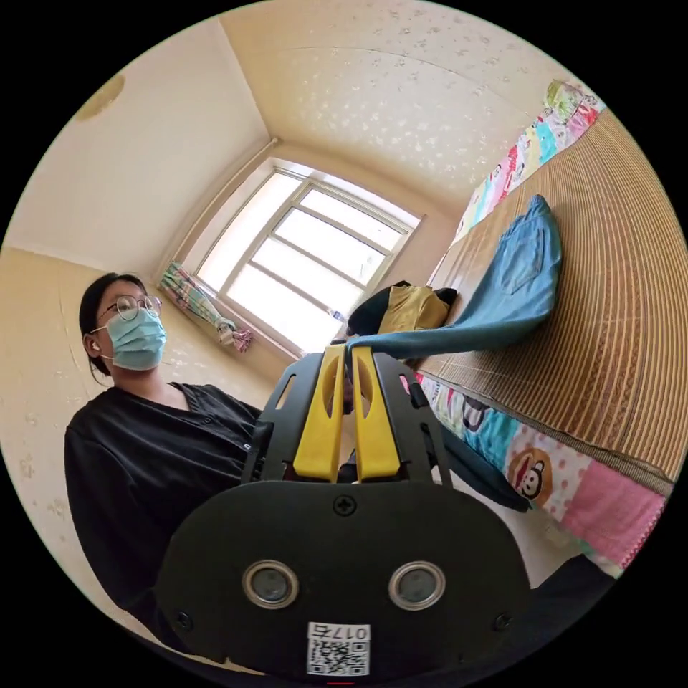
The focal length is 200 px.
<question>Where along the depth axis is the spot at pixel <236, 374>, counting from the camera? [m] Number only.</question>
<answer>1.52</answer>
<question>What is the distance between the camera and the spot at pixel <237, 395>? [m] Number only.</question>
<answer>1.29</answer>
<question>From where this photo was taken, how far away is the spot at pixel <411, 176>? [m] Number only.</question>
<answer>1.46</answer>
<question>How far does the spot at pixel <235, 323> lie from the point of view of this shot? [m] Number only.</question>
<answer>1.78</answer>
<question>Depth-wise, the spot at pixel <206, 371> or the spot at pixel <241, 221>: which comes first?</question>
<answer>spot at pixel <206, 371></answer>
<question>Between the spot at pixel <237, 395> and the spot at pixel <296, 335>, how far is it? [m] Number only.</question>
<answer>0.85</answer>
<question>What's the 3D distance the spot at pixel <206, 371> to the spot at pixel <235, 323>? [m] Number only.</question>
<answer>0.67</answer>
